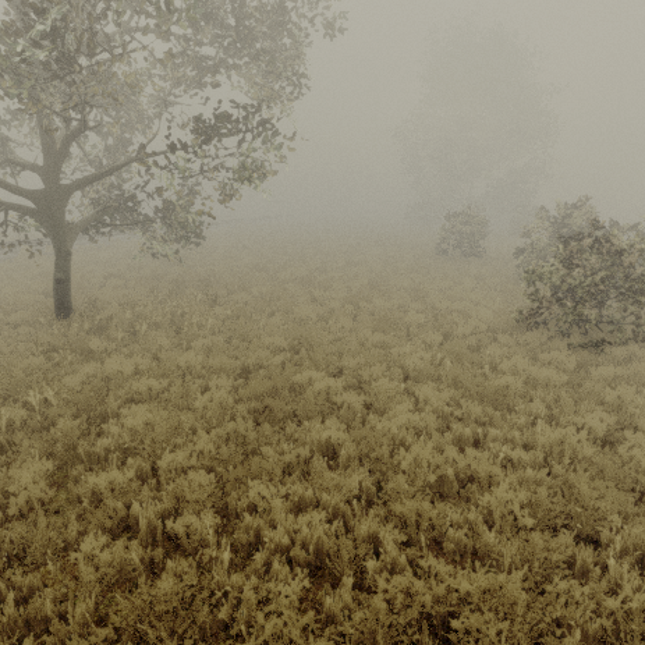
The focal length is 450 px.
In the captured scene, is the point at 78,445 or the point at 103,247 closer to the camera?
the point at 78,445

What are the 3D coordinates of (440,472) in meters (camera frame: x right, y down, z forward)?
(1.55, 1.96, 5.90)

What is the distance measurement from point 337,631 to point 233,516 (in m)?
1.95

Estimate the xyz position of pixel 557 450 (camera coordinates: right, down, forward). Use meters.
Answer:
(3.26, 1.76, 6.25)

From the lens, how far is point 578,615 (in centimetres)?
387

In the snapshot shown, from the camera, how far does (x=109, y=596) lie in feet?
14.5

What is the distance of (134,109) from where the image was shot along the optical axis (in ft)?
46.3

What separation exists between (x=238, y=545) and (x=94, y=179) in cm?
1013

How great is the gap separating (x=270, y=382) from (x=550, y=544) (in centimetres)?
489

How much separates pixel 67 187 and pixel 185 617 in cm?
1100

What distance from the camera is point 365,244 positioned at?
29.4 meters

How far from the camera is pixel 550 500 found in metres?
5.58

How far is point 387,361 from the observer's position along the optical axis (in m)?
9.59

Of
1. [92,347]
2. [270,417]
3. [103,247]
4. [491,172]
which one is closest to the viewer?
[270,417]

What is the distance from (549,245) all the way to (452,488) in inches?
555

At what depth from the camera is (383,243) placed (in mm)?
32262

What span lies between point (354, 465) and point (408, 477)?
0.73 meters

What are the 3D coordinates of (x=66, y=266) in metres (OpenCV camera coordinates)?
(-6.79, -1.49, 11.72)

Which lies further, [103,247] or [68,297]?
[103,247]

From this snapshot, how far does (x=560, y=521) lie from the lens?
5.09 m

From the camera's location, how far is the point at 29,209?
11.4 meters

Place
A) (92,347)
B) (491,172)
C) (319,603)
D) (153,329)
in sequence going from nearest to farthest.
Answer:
(319,603) → (92,347) → (153,329) → (491,172)

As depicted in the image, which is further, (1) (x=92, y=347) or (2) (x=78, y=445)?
(1) (x=92, y=347)
